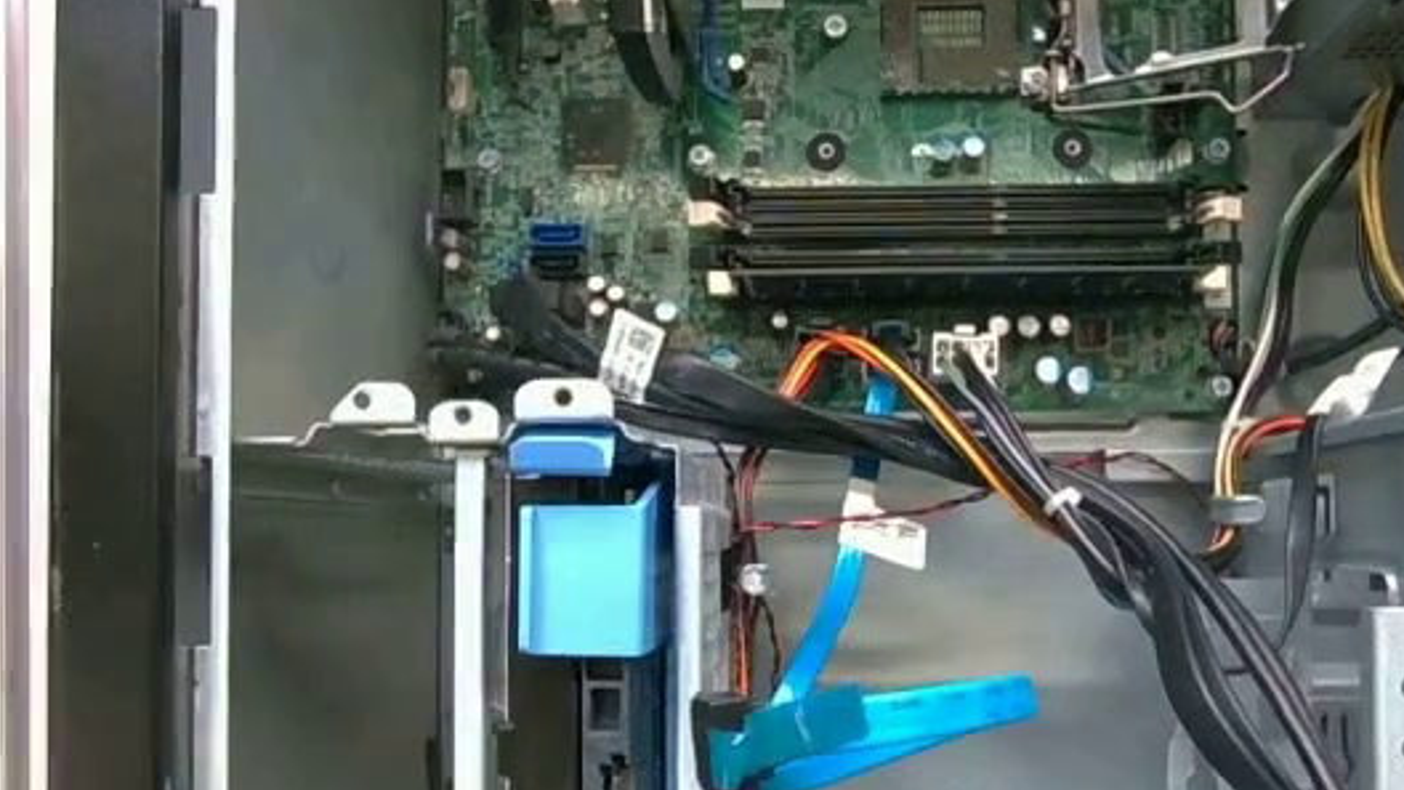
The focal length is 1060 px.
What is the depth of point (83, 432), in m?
0.171
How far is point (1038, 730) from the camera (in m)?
0.335
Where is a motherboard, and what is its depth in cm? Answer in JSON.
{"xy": [761, 113], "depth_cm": 32.3}
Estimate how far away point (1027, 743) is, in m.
0.336
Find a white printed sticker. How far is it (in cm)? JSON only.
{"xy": [631, 341], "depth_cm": 25.3}
